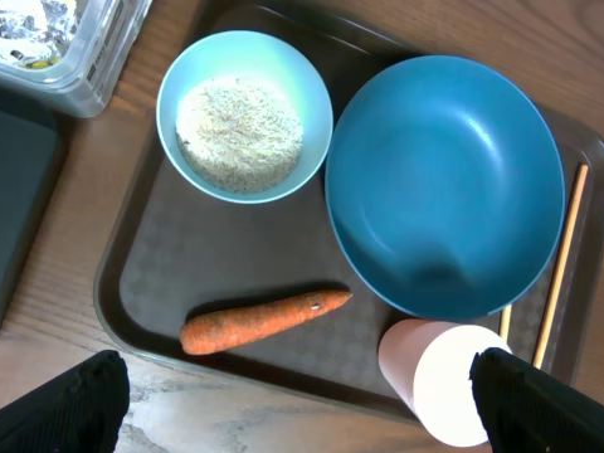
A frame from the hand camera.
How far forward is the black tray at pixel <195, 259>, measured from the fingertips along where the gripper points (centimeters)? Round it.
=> About 20 centimeters.
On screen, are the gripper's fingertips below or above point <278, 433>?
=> Above.
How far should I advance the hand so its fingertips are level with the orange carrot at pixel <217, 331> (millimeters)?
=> About 152 millimeters.
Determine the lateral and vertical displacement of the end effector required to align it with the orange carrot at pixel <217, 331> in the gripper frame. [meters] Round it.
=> Left: 0.06 meters, then down: 0.12 meters.
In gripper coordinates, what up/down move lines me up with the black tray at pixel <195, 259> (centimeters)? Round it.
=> Down: 9 centimeters.
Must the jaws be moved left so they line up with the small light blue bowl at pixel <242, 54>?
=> Yep.
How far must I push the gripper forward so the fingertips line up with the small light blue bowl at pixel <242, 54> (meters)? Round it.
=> About 0.25 meters.
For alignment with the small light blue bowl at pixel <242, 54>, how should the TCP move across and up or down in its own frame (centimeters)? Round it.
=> Left: 4 centimeters, then up: 5 centimeters.
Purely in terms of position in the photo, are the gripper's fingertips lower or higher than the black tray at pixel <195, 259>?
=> Lower.
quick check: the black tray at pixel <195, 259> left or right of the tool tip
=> Left.
